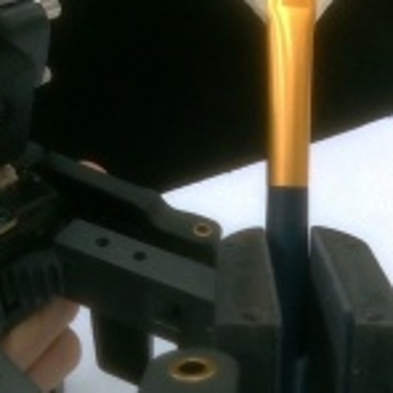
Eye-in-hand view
Q1. Looking at this photo, what's the depth of the spot at x=245, y=343?
Options: 7 cm | 21 cm | 12 cm | 36 cm
A1. 7 cm

Q2. Does the spot at x=184, y=319 appear deeper in the image than the spot at x=304, y=43?
Options: No | Yes
A2. Yes

Q3. Would you say the spot at x=389, y=195 or the makeup brush near x=288, y=64 is farther from the camera?
Options: the makeup brush near x=288, y=64 | the spot at x=389, y=195
A3. the spot at x=389, y=195

Q4. camera to the spot at x=280, y=227 distance pls
Options: 4 cm | 15 cm | 9 cm | 6 cm
A4. 9 cm

